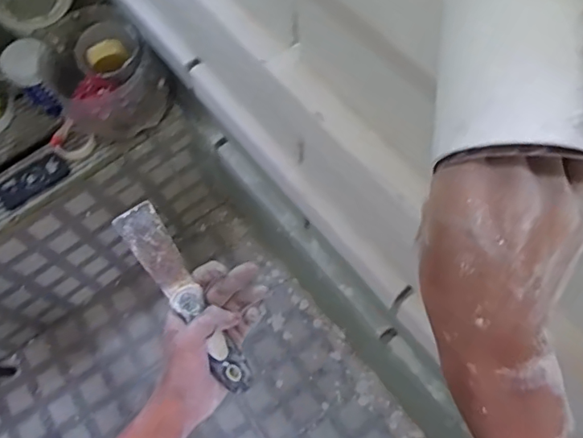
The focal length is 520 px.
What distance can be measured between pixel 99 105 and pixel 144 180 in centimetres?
30.3

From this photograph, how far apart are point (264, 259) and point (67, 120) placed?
73.3 centimetres

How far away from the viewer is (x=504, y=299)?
0.734 feet

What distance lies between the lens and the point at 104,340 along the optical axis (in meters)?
1.614

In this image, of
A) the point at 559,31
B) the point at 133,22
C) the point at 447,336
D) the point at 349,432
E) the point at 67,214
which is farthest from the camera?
the point at 349,432

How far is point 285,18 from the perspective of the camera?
0.653 meters

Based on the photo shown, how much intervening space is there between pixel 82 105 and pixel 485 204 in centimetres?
113.6

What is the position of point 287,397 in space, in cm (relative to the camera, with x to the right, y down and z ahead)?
(-1.1, 52.2, 152.1)

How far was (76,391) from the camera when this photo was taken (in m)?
1.547

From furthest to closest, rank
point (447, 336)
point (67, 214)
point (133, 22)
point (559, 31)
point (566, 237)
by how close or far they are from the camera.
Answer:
point (67, 214), point (133, 22), point (447, 336), point (566, 237), point (559, 31)

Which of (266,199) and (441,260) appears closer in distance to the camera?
(441,260)

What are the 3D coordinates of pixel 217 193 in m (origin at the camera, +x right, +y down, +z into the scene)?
(-0.243, -0.083, 1.721)

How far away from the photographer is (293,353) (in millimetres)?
1581

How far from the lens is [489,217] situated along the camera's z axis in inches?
8.22

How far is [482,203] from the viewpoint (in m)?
0.207

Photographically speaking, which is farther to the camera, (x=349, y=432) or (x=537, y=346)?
(x=349, y=432)

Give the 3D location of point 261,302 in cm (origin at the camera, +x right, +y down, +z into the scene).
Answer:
(-9.3, 26.3, 164.1)

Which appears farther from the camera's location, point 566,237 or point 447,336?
point 447,336

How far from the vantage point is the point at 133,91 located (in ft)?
3.815

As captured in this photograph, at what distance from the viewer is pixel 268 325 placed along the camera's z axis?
160.8cm

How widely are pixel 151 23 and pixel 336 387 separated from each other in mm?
1093

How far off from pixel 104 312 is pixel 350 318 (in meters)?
0.765

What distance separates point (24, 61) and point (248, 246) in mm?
818
